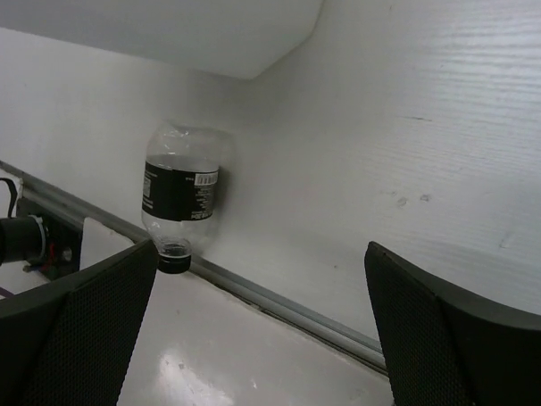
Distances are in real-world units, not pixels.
How much distance lies between the spot at pixel (459, 270) and the spot at pixel (162, 11), point to point? Answer: 0.225 m
What's the straight distance from the spot at pixel (129, 357) over to the spot at pixel (11, 172)? Answer: 0.624 m
what depth is the spot at pixel (68, 247) at Answer: 0.478 m
Quick one: the spot at pixel (354, 305) or the spot at pixel (129, 357), which is farther out from the camera? Answer: the spot at pixel (354, 305)
Taking depth into account, what's the distance between the spot at pixel (354, 305) and the spot at pixel (273, 42)? Answer: 0.201 m
What depth would a depth sensor at the camera report for the spot at pixel (162, 11)? Answer: 0.182 m
Distance of the spot at pixel (11, 172) from the lens? Answer: 0.597 m
